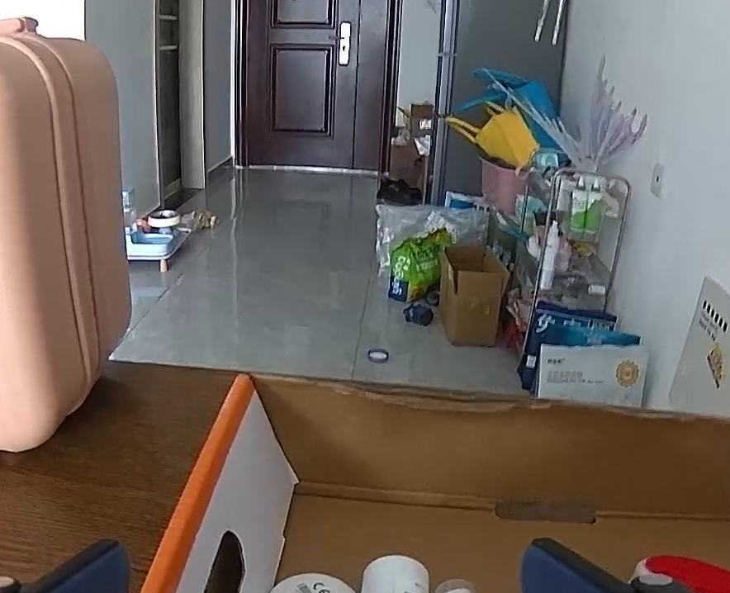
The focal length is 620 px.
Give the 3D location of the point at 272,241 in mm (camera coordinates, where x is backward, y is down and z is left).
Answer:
(-3072, -280, 460)

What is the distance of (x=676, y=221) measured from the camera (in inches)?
56.92

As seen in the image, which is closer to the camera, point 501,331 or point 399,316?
point 501,331

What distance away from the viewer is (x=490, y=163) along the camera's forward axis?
252.7cm

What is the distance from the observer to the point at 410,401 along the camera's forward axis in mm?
292

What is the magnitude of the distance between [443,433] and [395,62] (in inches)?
171.10

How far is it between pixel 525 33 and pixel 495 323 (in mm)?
1403

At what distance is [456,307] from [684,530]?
182.6 cm

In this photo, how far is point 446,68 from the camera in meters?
2.66

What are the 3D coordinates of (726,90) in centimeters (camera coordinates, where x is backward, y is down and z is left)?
(-119.1, -50.2, -82.4)

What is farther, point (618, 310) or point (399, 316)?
point (399, 316)

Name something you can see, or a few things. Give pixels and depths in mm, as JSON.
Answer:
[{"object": "open cardboard box", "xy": [537, 446], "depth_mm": 297}]

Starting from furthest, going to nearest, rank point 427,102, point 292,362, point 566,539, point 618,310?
1. point 427,102
2. point 292,362
3. point 618,310
4. point 566,539

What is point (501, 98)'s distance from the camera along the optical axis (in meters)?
2.42

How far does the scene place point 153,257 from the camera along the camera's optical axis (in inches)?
105.17

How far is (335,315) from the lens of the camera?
2.35 m

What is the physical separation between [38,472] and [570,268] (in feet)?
5.78

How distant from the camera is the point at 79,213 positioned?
312 millimetres
